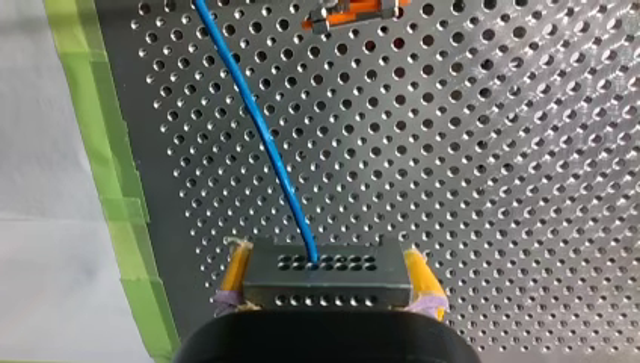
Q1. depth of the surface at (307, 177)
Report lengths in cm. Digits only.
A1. 38.3

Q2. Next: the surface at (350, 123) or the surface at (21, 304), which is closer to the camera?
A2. surface at (350, 123)

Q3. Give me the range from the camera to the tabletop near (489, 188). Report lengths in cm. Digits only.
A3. 36.3

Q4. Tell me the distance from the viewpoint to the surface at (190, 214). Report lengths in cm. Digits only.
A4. 41.4

